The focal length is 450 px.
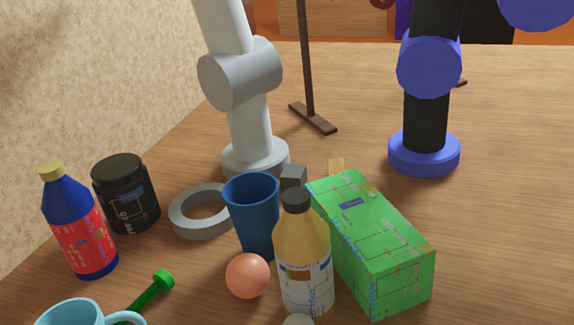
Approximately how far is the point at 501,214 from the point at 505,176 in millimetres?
98

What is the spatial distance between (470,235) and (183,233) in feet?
1.368

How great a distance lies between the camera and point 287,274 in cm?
49.2

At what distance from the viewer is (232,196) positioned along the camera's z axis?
610mm

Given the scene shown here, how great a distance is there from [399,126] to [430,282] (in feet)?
1.409

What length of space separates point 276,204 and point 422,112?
0.947ft

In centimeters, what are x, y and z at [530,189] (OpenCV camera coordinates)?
(37.6, 4.1, 69.1)

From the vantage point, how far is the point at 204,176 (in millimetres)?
824

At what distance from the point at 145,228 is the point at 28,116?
0.378 metres

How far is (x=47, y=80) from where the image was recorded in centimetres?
89.9

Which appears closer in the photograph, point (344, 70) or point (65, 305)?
point (65, 305)

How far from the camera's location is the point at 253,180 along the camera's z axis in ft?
2.029

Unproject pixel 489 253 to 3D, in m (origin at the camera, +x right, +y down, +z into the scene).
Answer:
(0.269, 0.121, 0.593)

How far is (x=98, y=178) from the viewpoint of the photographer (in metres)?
0.654

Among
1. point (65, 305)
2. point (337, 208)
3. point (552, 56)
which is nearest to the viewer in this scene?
point (65, 305)

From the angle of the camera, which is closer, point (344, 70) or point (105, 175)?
point (105, 175)

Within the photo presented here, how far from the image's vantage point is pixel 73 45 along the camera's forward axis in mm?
948

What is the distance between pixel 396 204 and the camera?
2.289 feet

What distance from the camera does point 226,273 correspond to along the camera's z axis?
56.1 centimetres

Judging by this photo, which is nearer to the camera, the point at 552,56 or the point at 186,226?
the point at 186,226

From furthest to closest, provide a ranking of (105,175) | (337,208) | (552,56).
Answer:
(552,56) > (105,175) > (337,208)

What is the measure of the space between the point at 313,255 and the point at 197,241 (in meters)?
0.265

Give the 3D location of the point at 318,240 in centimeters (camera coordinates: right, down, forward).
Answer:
(3.3, 8.1, 47.0)
